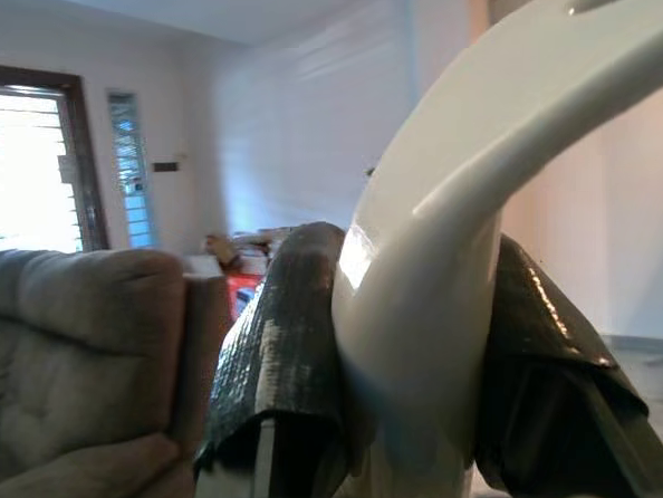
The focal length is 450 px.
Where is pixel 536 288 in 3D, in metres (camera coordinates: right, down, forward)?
(0.030, 0.006, 0.066)

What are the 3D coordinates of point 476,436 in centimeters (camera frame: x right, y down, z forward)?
(2.1, 2.7, 6.7)

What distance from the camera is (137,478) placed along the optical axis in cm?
86.1

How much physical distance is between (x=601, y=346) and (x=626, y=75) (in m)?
0.034

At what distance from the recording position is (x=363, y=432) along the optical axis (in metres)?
0.063

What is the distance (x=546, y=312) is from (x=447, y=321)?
0.058 ft

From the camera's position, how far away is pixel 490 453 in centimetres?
6.6

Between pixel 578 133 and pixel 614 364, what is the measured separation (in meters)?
0.031

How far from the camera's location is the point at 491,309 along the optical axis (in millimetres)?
61

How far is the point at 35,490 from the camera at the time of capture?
810mm

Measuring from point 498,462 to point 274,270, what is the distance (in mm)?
42

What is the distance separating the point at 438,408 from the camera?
0.061 m

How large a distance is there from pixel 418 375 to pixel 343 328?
0.011 m

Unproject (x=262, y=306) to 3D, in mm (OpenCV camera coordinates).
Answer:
(-10, 8, 63)

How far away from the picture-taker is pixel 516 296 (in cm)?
6.5

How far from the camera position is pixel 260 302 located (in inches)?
2.55

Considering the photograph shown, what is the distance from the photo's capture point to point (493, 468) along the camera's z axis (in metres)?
0.065
